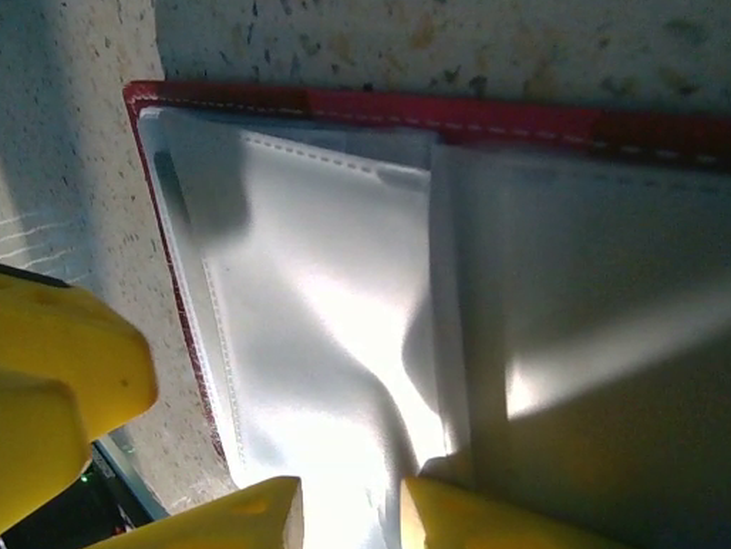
range to the surface at (123, 144): 0.148 m
measured distance the surface at (123, 144) to the surface at (83, 303): 0.050 m
the surface at (83, 303) distance from viewpoint: 0.119 m
